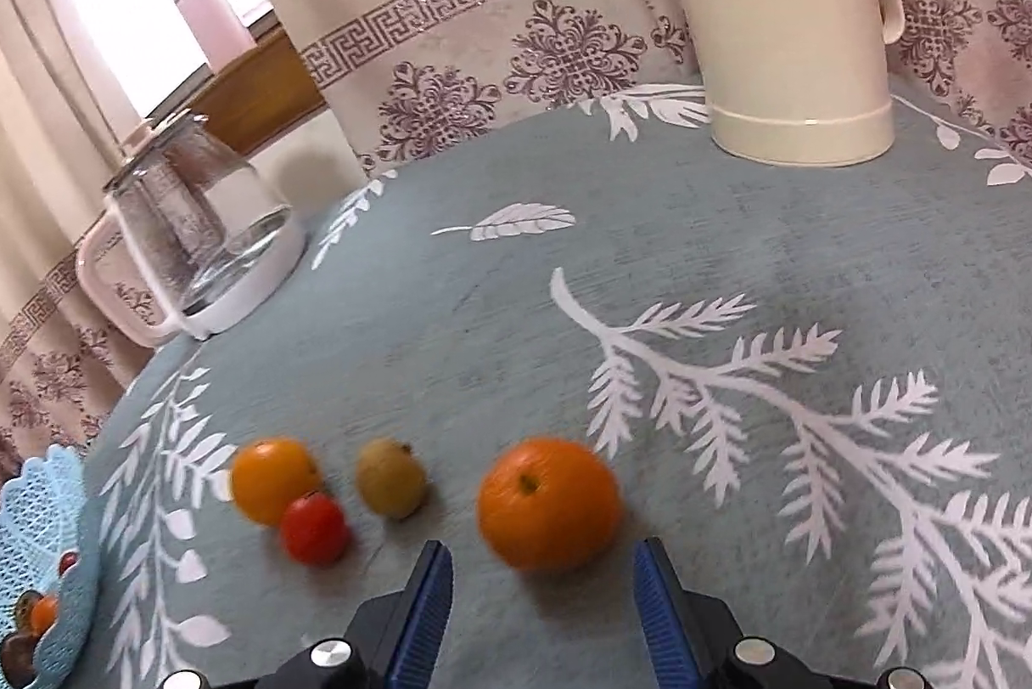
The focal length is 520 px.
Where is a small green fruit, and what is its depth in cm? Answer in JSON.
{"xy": [389, 477], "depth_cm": 17.4}
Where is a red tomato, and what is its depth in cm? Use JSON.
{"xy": [314, 528], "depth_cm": 17.4}
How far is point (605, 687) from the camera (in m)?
0.121
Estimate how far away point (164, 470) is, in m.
0.284
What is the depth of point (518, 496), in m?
0.134
